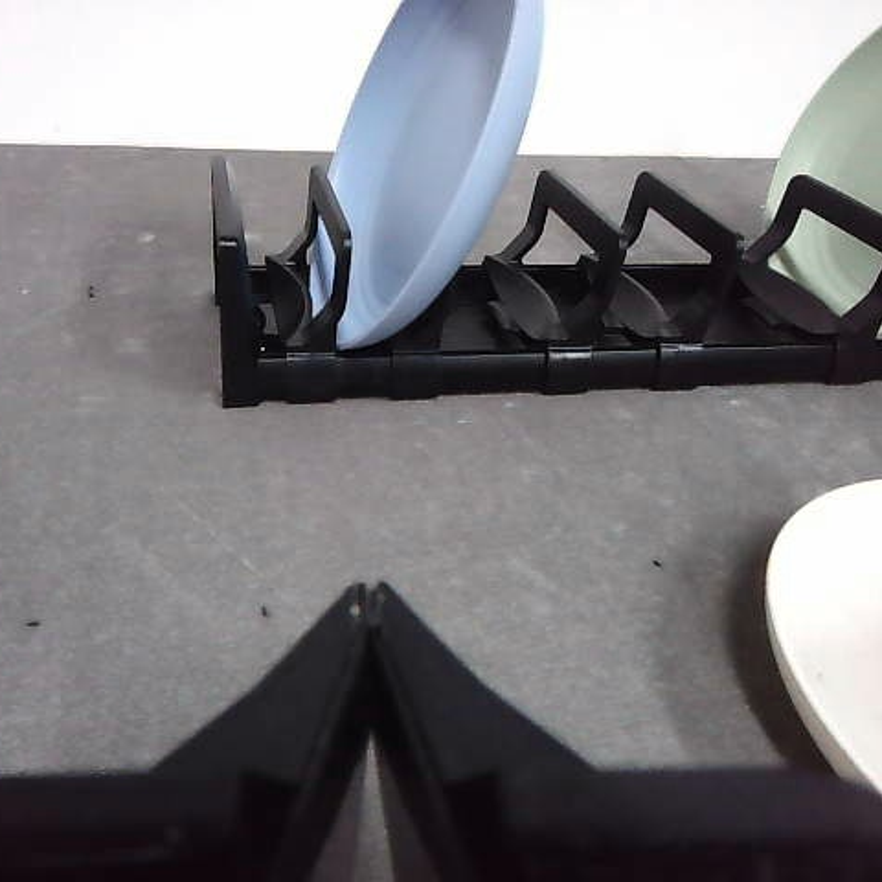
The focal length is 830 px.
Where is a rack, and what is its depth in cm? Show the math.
Position in the image: (594, 322)
Opposite edges: (574, 190), (581, 392)
Size in the image = √((581 − 574)² + (392 − 190)²) = 202 px
Real size ≈ 10.2 cm
Distance = focal length × real size / size in the image = 830 × 10.2 / 202 = 41.9 cm
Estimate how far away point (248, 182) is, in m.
0.622
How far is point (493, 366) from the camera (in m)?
0.392
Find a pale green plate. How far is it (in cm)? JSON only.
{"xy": [866, 136], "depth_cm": 49.3}
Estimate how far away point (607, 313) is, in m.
0.432
